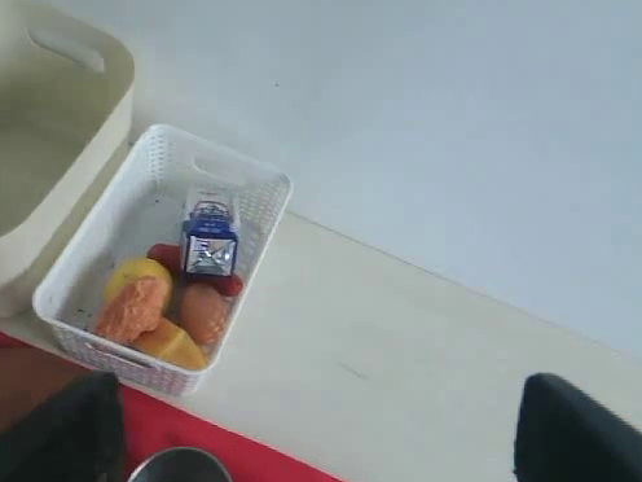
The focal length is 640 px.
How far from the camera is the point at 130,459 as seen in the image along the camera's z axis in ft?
1.669

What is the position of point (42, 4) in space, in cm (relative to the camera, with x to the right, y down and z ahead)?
(-24.2, -20.5, 55.7)

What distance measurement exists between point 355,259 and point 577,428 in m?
0.571

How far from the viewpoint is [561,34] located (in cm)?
41.8

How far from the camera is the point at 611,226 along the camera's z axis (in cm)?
53.9

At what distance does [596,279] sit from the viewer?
60.1cm

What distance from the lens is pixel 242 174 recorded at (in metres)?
0.606

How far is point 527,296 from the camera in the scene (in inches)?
25.96

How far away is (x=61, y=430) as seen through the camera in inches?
3.65

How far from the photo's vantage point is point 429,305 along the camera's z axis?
0.659 metres

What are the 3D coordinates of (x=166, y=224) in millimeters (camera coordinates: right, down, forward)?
(-154, -16, 633)

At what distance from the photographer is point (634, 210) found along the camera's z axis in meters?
0.517

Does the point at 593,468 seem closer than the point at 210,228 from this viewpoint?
Yes

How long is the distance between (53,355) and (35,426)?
477mm

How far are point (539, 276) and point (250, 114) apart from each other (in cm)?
31.9

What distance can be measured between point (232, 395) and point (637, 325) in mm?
402

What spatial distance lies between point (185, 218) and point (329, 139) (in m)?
0.147

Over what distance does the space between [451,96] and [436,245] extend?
7.63 inches

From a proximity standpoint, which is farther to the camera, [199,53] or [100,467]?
[199,53]

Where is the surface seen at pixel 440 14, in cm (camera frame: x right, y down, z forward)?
(8.1, -15.3, 43.5)

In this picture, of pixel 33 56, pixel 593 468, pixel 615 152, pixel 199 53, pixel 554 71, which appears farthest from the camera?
pixel 33 56

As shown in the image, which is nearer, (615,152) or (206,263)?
(615,152)

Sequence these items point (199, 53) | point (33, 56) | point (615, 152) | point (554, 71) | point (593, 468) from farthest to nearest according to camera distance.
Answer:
point (33, 56), point (199, 53), point (615, 152), point (554, 71), point (593, 468)
